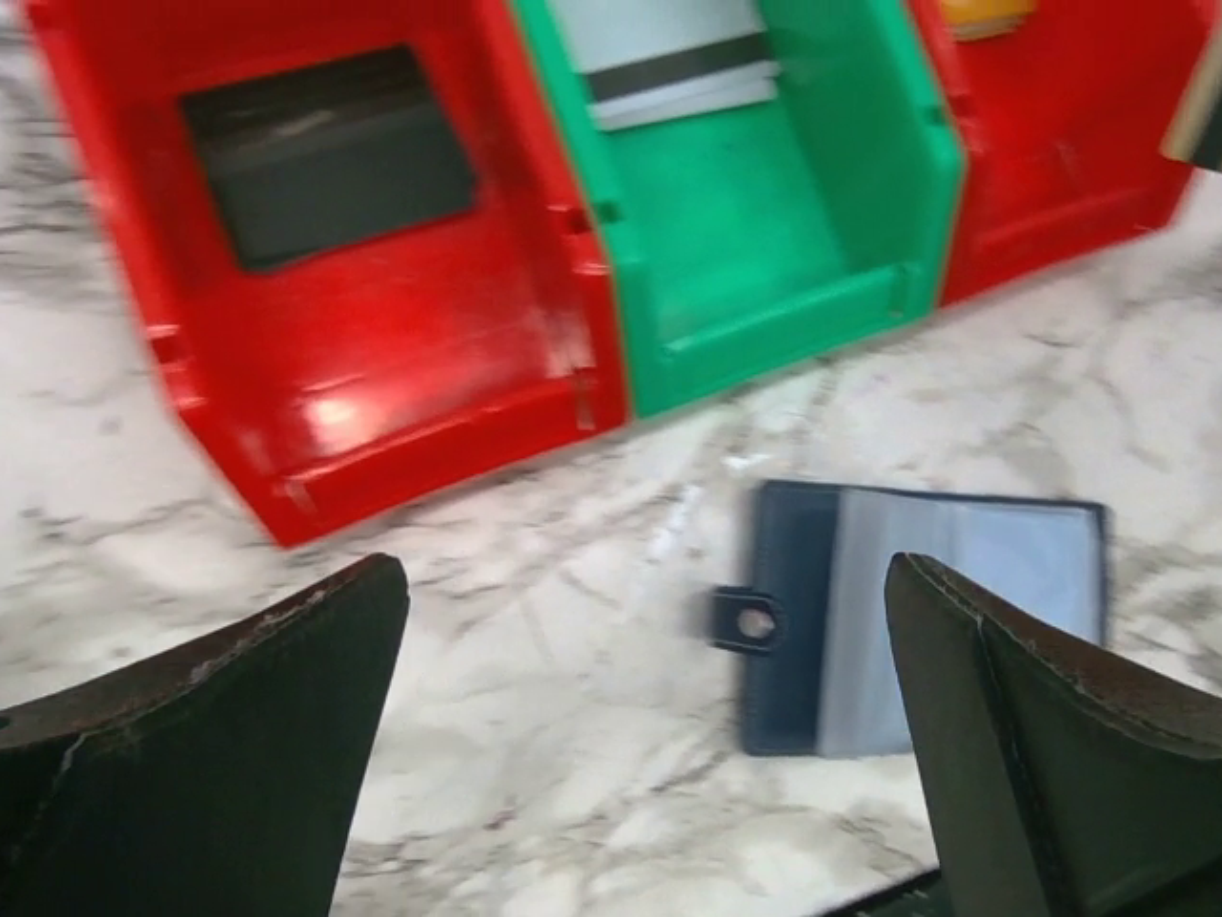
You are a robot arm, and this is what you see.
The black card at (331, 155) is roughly 8.3 centimeters across.
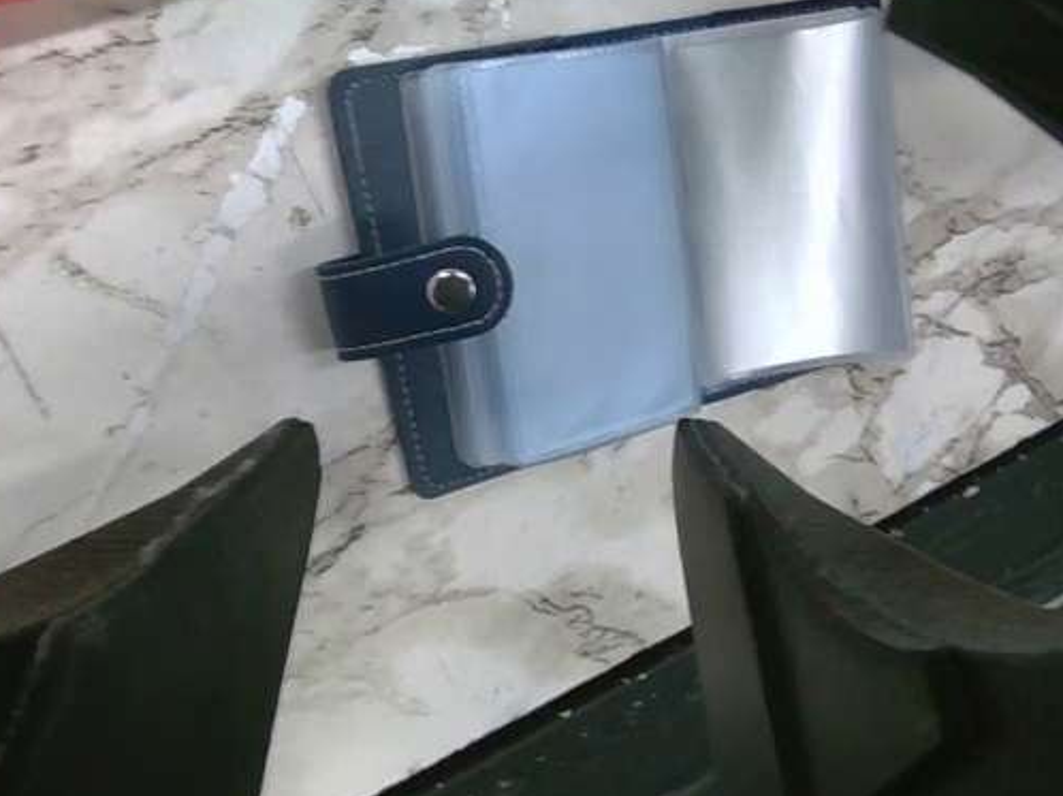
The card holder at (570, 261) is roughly 9.9 centimeters across.
